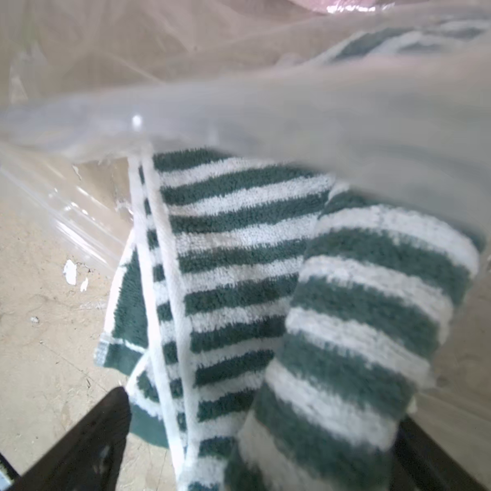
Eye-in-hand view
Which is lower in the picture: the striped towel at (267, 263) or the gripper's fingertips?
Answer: the gripper's fingertips
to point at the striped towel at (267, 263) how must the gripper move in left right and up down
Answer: right 11 millimeters, up 26 millimeters
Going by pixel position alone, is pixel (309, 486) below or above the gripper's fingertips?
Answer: below
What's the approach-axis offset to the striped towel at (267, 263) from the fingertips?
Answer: 45 millimeters
